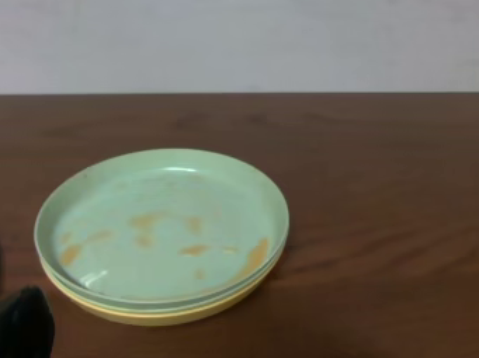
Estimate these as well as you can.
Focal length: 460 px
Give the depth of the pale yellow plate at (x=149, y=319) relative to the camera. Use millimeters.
279 millimeters
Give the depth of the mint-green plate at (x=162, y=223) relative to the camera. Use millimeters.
357 millimeters
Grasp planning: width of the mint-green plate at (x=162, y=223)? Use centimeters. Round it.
18 centimeters
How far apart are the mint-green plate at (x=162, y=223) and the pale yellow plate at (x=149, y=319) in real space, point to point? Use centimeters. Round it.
9 centimeters
